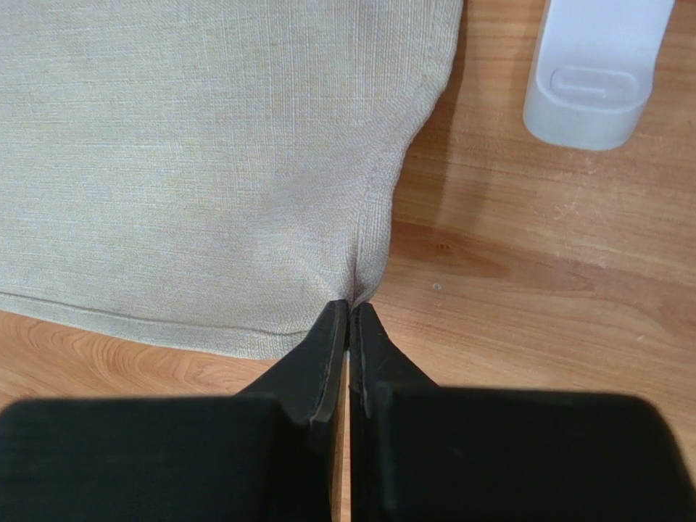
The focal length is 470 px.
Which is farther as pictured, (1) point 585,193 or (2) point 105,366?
(2) point 105,366

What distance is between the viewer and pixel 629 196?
14.9 cm

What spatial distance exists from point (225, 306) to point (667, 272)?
0.558ft

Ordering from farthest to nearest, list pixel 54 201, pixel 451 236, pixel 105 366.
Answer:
1. pixel 105 366
2. pixel 54 201
3. pixel 451 236

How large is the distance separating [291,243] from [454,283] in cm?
6.6

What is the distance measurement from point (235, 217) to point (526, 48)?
0.402 feet

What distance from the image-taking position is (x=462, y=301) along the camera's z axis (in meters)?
0.176

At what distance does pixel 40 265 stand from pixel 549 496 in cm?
26.5

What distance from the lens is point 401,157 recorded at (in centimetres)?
16.3

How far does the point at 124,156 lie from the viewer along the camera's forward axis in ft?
0.650

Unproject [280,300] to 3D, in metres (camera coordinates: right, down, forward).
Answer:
(-0.029, 0.017, 0.199)

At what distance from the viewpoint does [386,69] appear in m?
0.157

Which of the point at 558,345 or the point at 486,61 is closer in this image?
the point at 486,61

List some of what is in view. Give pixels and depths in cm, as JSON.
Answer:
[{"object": "napkin", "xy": [162, 141], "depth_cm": 19.1}]

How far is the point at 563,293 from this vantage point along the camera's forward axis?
0.540ft

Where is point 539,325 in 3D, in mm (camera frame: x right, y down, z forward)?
(70, 23, 171)

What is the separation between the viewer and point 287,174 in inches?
7.06

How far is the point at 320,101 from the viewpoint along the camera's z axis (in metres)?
0.167
